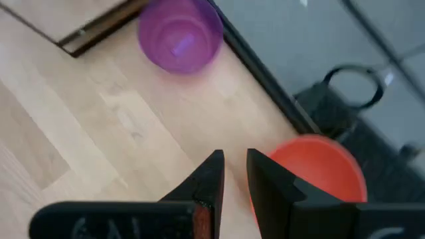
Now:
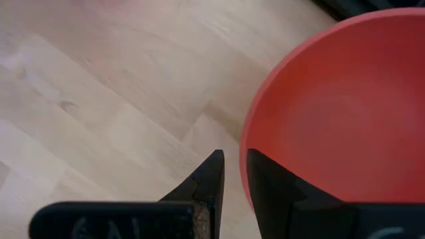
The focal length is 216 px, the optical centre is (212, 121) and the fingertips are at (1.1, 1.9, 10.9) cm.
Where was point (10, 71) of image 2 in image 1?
[107, 104]
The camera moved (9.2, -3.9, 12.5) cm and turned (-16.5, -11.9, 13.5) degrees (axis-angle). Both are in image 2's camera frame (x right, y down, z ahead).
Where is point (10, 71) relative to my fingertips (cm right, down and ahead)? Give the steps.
In image 1: (107, 104)
Lens distortion: small
With the camera's turn undone = (107, 104) rotated by (16.5, 11.9, -13.5) degrees = (146, 62)
Disparity in x = 146 - 10 = 136 px
Pixels from centre = 146 - 212 = -66 px
Depth = (focal length · move right - pixels from centre · move ahead) / disparity = (216 · 9.2 - (-66) · 12.5) / 136 = (1987.2 - (-825)) / 136 = 2812.2 / 136 = 20.7 cm
Right of the camera ≈ -19.6 cm
Down from the camera ≈ -4.8 cm
From the fingertips = (right, down, depth) - fingertips = (-19.6, -4.8, 20.7) - (1.1, 1.9, 10.9) = (-20.7, -6.7, 9.8) cm
Between the fingers? no
